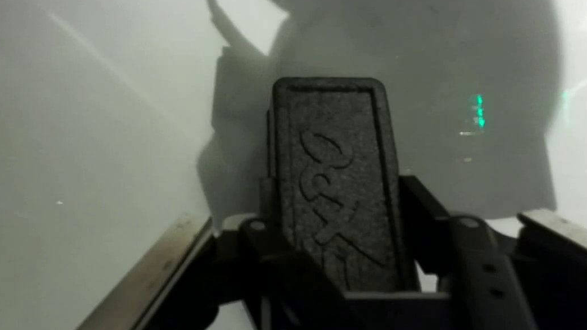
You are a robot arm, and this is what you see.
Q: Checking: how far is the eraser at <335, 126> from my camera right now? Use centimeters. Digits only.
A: 16.6
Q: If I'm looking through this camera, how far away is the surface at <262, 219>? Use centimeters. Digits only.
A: 12.5
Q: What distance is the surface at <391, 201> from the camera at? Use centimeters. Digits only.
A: 15.2
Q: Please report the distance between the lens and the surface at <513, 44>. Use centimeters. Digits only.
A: 23.2
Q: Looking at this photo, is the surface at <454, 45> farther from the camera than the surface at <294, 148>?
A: yes
